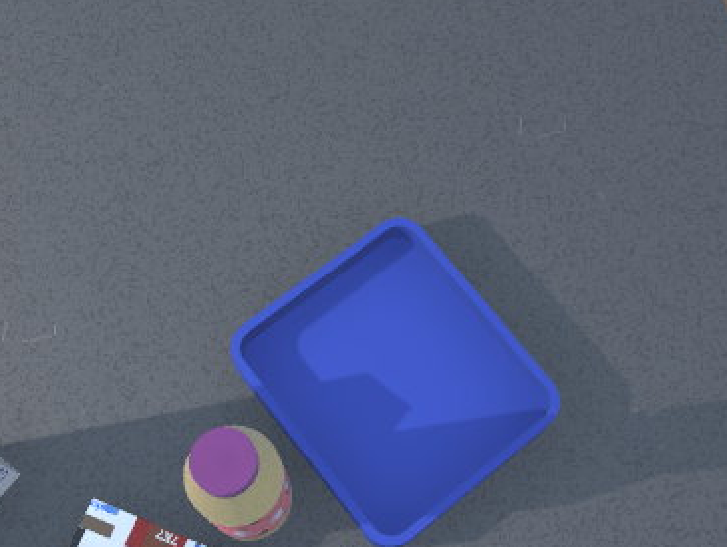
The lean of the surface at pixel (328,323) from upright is 90°.
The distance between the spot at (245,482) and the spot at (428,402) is 17.2 centimeters.
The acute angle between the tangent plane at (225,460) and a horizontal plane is 0°.
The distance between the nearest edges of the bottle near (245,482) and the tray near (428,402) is 1.3 centimeters.
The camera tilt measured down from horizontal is 72°.
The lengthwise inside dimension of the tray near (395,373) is 13.9 centimeters.
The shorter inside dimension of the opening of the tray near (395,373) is 12.2 centimeters.
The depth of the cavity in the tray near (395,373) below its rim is 2.0 centimeters.
